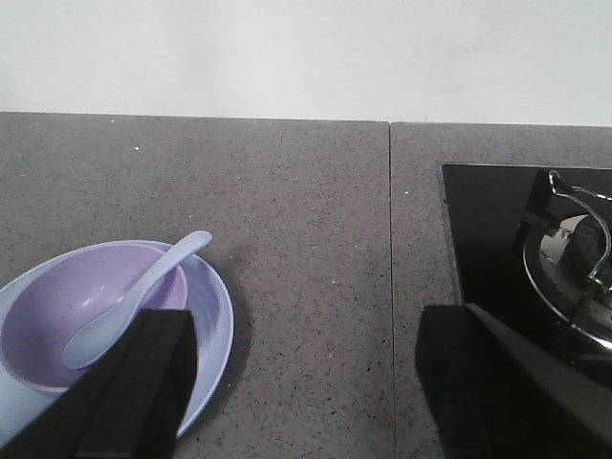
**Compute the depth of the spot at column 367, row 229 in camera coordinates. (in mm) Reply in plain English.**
It's 493 millimeters away.

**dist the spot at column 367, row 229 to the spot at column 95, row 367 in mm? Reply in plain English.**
I'd say 420 millimeters.

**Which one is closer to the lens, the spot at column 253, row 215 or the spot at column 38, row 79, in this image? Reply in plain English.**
That would be the spot at column 253, row 215.

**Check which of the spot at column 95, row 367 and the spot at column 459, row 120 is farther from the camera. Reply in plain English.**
The spot at column 459, row 120, I'd say.

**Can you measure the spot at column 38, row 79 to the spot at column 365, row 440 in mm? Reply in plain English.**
652 millimeters or so.

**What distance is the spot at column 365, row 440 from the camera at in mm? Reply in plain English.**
The depth is 332 millimeters.

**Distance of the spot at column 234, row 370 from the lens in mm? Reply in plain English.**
Depth: 377 millimeters.

